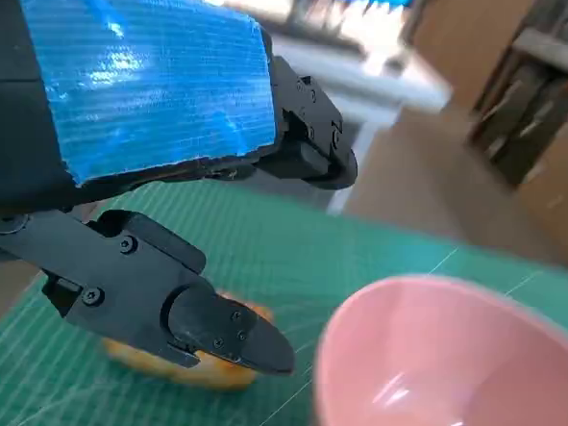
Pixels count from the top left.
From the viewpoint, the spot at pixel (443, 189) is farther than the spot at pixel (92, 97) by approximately 213.6 cm.
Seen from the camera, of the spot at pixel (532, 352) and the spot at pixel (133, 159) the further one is the spot at pixel (532, 352).
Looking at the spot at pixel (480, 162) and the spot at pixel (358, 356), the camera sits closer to the spot at pixel (358, 356).
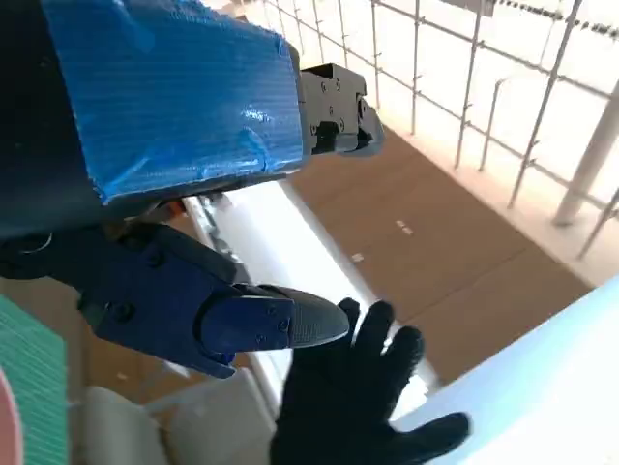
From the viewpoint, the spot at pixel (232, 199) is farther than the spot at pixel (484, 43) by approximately 66.1 cm.
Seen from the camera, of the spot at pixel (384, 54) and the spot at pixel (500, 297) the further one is the spot at pixel (384, 54).
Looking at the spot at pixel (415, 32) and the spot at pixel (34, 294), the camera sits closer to the spot at pixel (34, 294).
